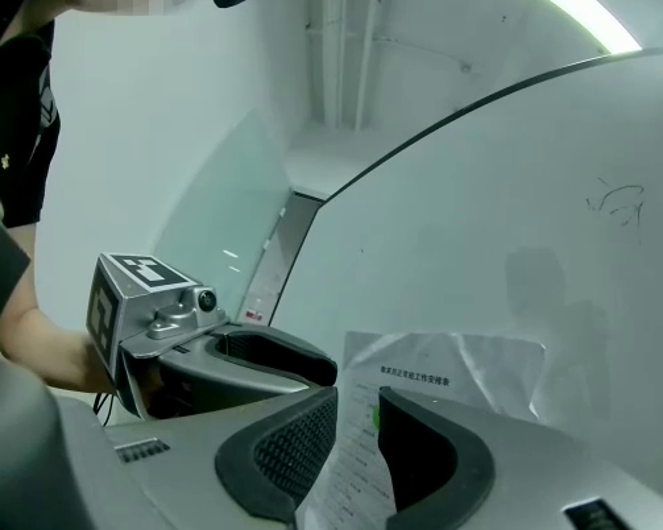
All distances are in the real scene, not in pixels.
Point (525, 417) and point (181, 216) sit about 54.5 inches from each other.
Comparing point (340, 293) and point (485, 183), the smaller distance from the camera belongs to point (485, 183).
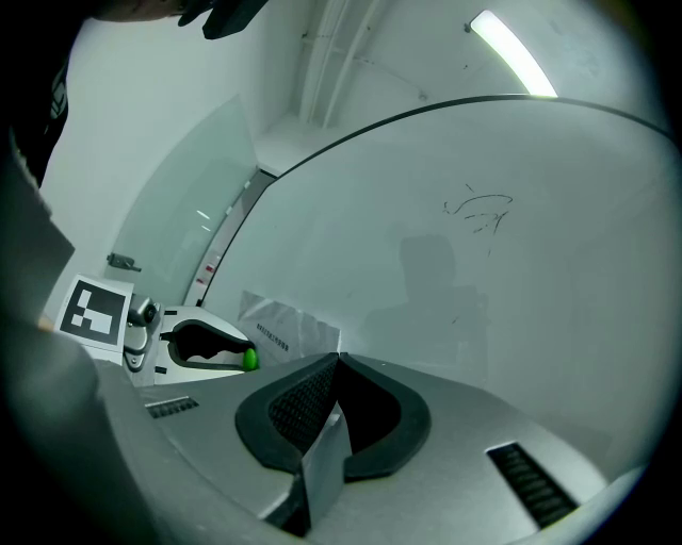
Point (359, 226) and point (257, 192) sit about 78.9 inches from each other.
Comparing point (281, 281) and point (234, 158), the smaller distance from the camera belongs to point (281, 281).
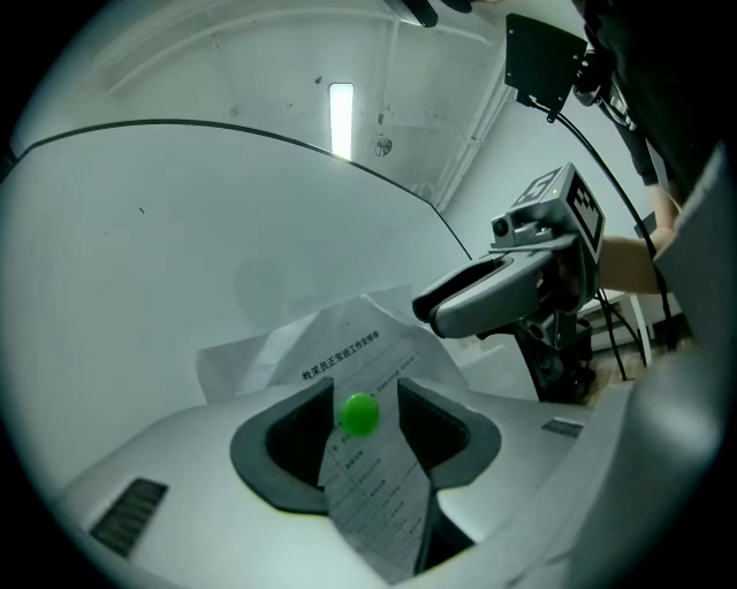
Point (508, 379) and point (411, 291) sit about 13.0 inches from each other.
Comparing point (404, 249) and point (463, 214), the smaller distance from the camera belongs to point (404, 249).
